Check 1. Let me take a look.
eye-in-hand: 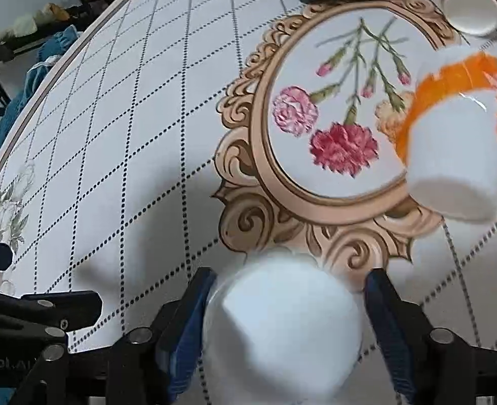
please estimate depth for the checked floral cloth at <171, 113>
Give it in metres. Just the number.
0.235

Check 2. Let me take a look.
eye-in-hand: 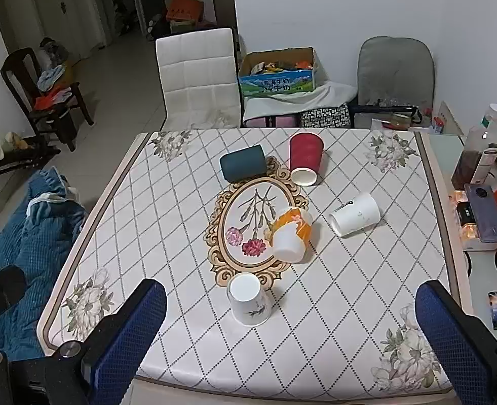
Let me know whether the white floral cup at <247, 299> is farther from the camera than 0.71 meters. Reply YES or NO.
NO

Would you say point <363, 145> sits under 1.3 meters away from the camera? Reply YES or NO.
YES

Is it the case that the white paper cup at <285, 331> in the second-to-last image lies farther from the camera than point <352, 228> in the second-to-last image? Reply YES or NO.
NO

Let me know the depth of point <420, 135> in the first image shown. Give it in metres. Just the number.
0.131

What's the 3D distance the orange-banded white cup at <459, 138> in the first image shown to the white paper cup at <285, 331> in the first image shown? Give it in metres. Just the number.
0.105

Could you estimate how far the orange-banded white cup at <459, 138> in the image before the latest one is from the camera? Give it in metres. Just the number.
0.109

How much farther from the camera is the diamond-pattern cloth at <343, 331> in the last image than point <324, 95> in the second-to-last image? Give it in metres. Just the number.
0.277

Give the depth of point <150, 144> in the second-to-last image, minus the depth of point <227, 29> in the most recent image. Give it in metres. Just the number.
-1.048

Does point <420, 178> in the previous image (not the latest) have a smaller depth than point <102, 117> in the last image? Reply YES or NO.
YES

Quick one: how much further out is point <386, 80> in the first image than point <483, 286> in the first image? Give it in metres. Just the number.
0.069

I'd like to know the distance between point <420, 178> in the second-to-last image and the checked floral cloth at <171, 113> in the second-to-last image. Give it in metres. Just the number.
0.186

